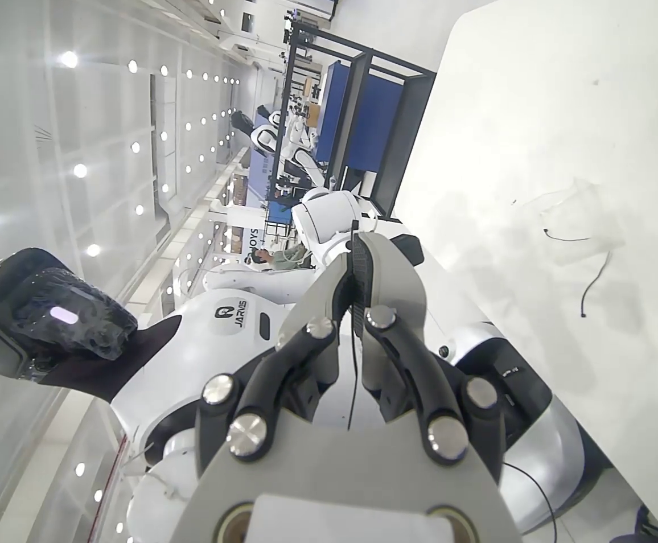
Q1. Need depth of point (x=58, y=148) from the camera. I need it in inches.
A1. Somewhere near 119.6 in.

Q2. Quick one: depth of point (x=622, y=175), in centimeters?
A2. Somewhere near 27.9 cm.

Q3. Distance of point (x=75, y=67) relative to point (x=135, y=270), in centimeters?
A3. They're about 283.5 cm apart.

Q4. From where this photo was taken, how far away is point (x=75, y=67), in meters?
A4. I'd estimate 2.987 m.

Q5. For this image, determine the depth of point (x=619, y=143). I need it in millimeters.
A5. About 283 mm.

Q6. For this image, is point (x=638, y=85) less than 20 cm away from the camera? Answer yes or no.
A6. no

